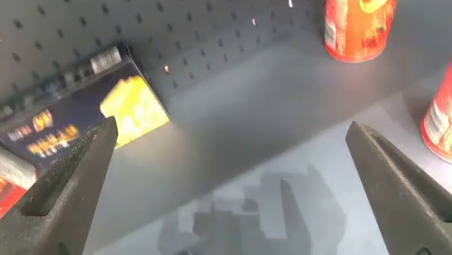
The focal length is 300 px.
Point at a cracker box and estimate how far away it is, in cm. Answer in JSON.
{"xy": [101, 89], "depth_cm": 31.5}
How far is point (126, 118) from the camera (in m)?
0.36
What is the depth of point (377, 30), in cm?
31.9
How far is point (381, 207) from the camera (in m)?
0.10
